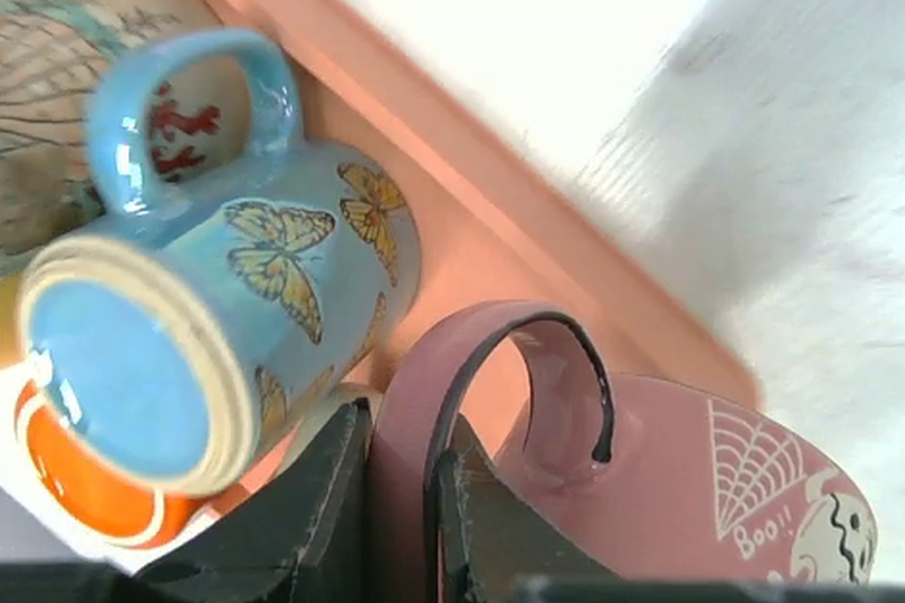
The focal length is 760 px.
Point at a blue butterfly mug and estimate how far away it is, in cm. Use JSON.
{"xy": [198, 313], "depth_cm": 18.7}
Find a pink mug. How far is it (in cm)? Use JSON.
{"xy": [669, 481], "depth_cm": 14.3}
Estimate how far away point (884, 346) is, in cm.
25.0
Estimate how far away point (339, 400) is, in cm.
28.4
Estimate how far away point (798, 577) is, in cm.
13.9
